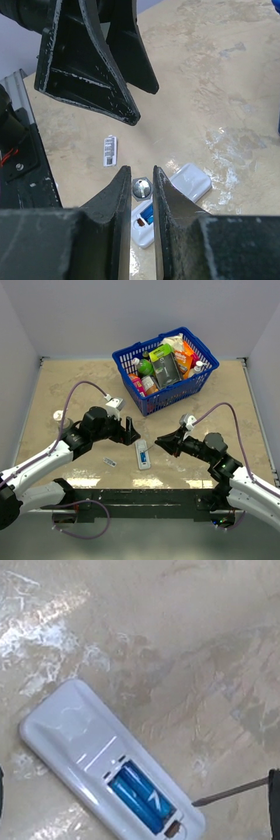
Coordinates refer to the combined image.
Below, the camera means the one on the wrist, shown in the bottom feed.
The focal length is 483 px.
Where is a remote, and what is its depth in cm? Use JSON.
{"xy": [89, 755], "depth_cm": 27.6}
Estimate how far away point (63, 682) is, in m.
0.295
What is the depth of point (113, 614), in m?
0.317
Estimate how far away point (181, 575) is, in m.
0.346
